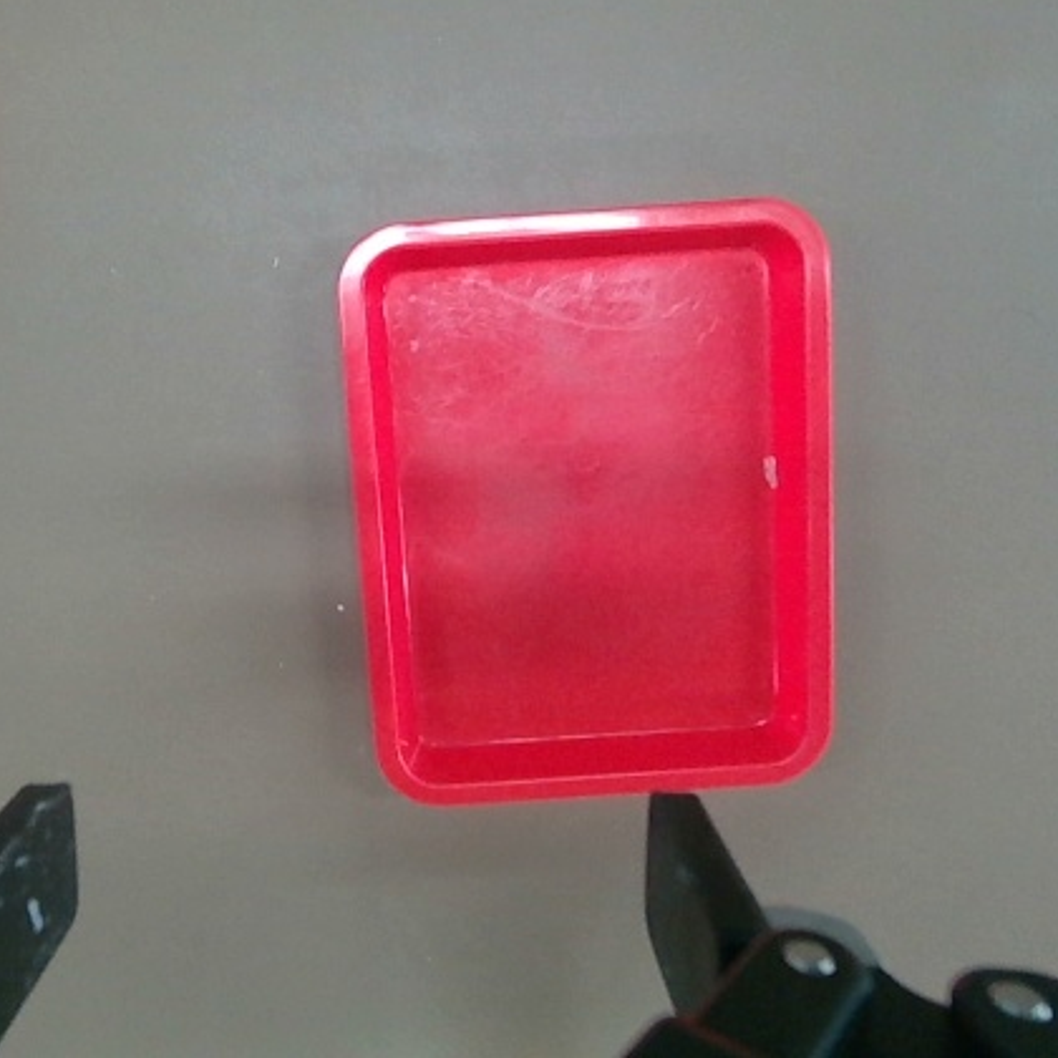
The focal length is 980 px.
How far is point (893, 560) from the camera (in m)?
0.574
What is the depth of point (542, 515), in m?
0.570
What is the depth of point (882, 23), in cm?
52.8
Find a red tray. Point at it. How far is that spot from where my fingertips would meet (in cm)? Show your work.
Where the fingertips would meet: at (370, 812), depth ≈ 16.4 cm
Red tray: at (590, 492), depth ≈ 56.8 cm
Ahead = object depth - fingertip depth = 56.8 - 16.4 = 40.4 cm
Right of the fingertips ≈ 10.2 cm
Down from the fingertips ≈ -3.9 cm
Distance = √(ahead² + right² + down²) = √(40.4² + 10.2² + (-3.9)²) = 41.8 cm
